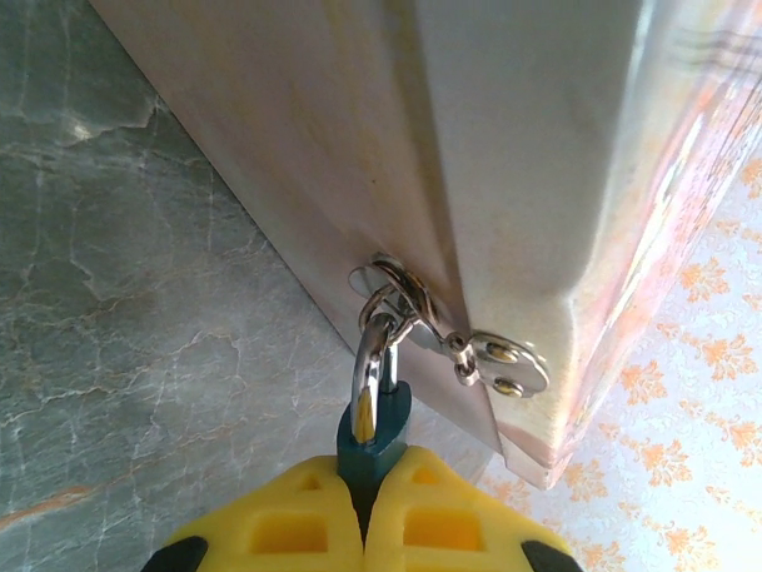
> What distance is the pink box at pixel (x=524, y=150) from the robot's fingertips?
6.9 cm
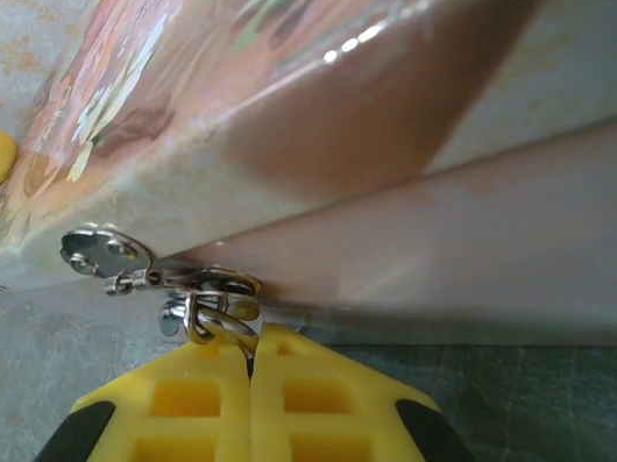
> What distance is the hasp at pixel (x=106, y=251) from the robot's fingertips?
3.9 cm
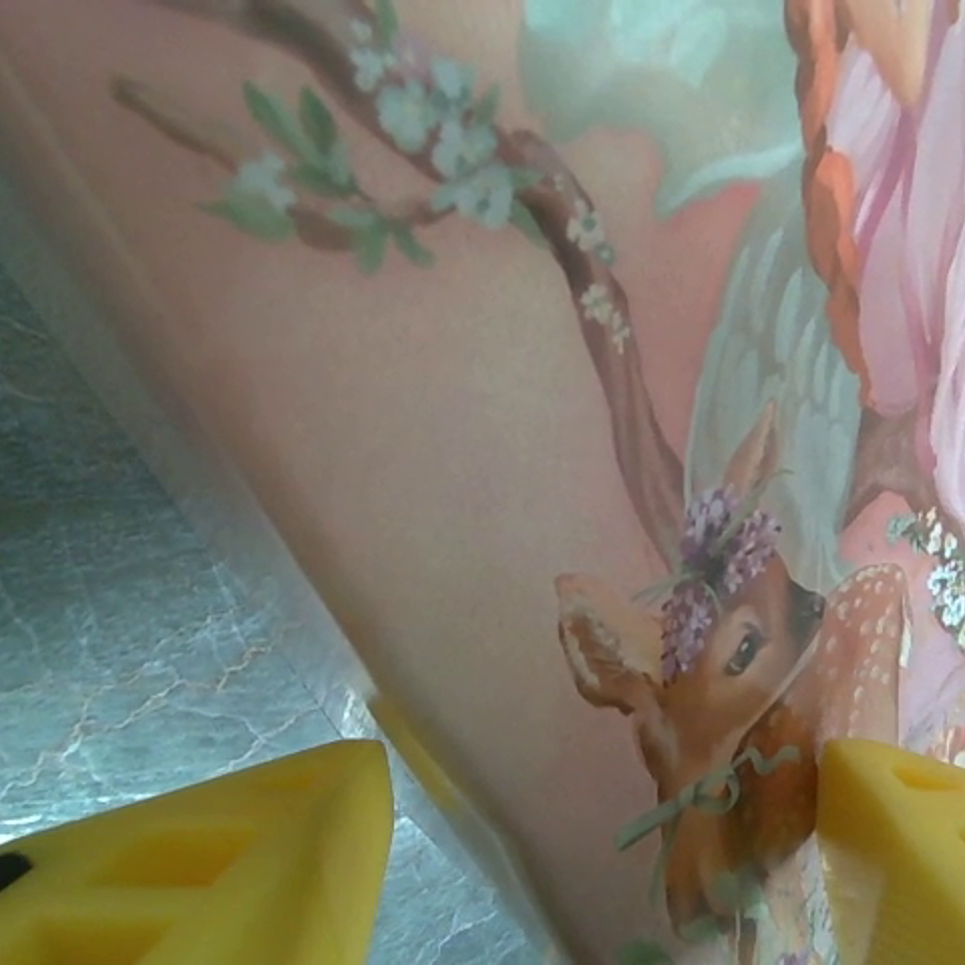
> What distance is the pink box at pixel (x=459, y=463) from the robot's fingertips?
4.7 cm
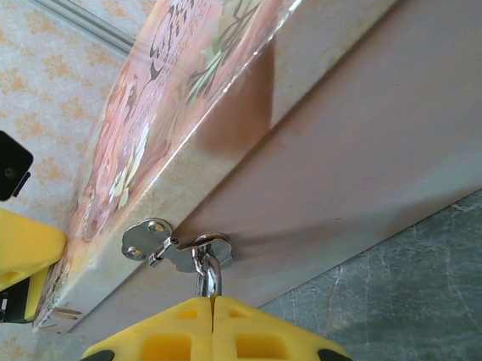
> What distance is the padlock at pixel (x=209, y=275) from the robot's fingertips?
1.2 cm
